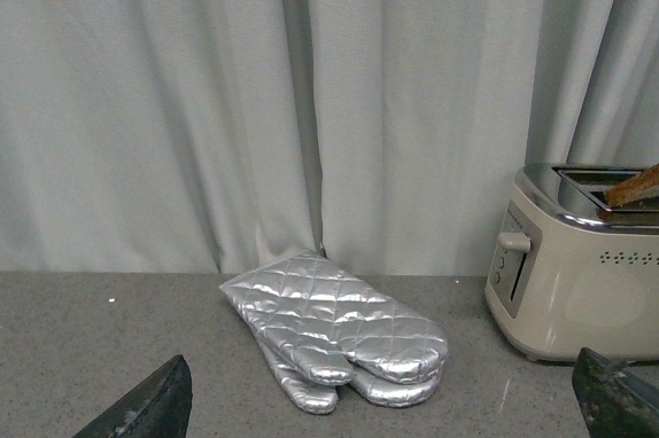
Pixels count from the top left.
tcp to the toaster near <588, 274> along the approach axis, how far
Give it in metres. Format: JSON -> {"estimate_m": 0.31}
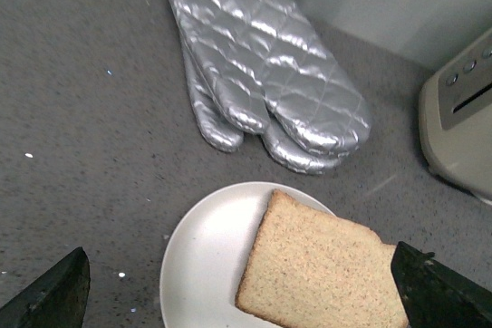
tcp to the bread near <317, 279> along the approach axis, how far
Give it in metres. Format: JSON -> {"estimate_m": 0.15}
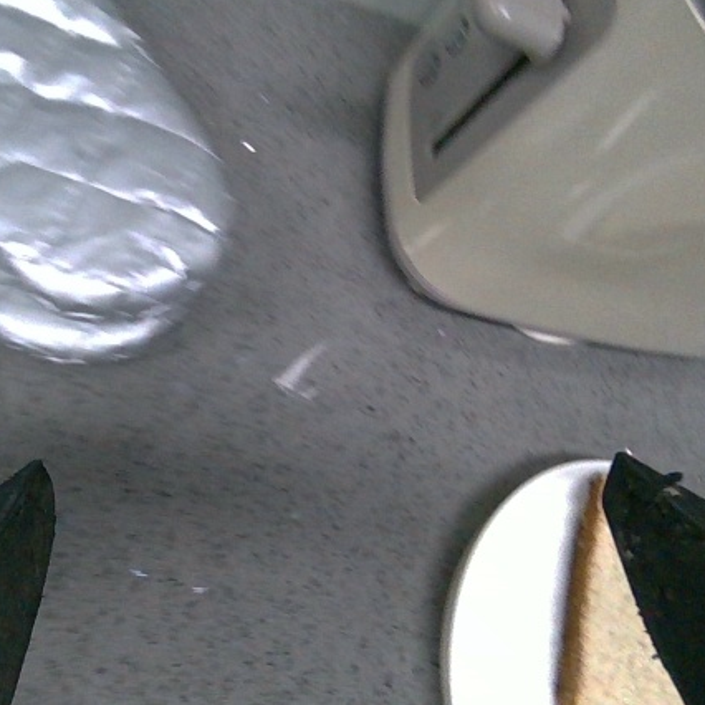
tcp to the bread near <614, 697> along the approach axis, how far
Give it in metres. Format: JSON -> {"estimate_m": 0.09}
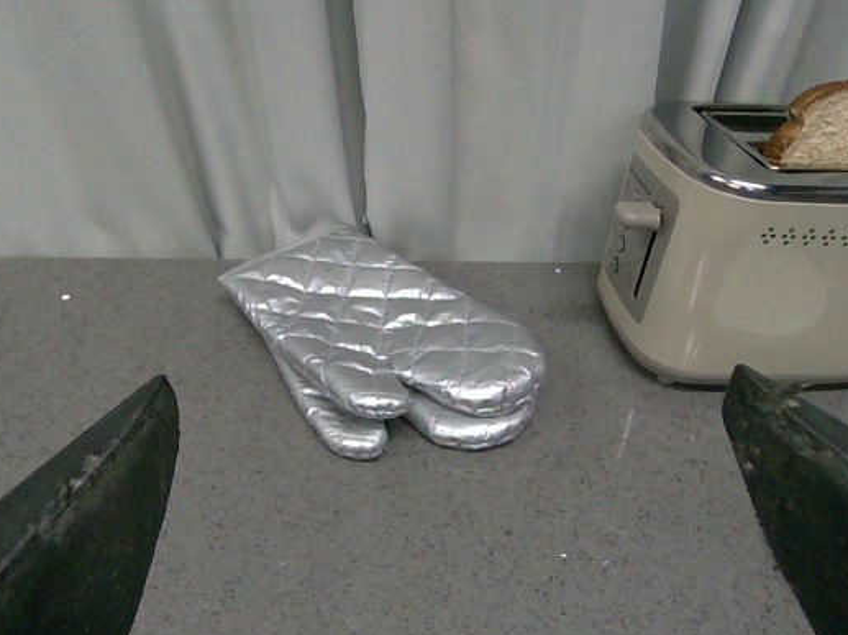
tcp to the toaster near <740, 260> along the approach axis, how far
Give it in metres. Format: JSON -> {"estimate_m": 0.31}
